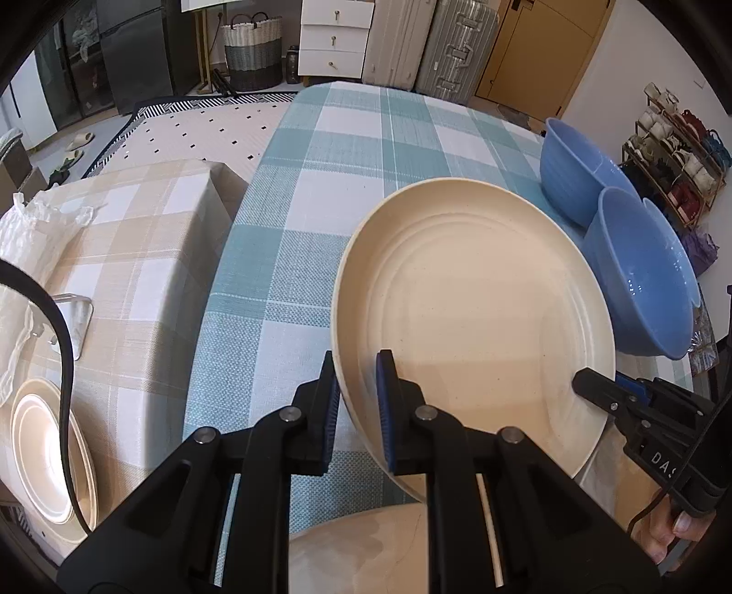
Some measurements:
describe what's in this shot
A black gripper is at a tilted cream plate over a checked tablecloth, with blue bowls to the right and a room with suitcases and a shoe rack behind.
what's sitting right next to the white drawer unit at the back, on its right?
the suitcases
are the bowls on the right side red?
no, they're blue
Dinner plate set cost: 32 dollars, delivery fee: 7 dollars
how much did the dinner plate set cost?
The dinner plate set cost 32 dollars.
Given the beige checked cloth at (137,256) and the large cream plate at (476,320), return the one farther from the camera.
My answer is the beige checked cloth.
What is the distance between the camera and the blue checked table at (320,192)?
It's 219 mm away.
